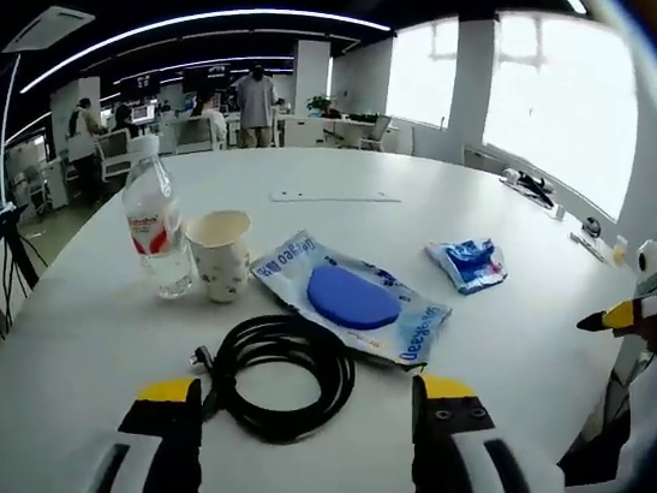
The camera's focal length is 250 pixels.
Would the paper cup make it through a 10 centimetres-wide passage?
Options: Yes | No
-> Yes
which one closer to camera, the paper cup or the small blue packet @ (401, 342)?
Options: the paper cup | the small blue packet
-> the small blue packet
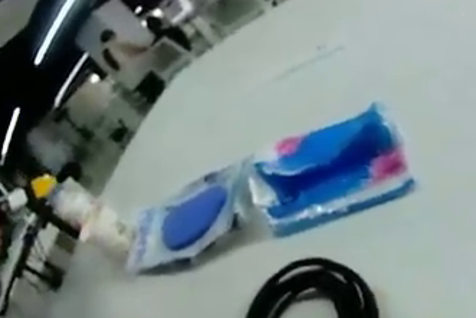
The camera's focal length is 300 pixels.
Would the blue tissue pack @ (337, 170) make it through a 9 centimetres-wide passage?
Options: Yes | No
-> No
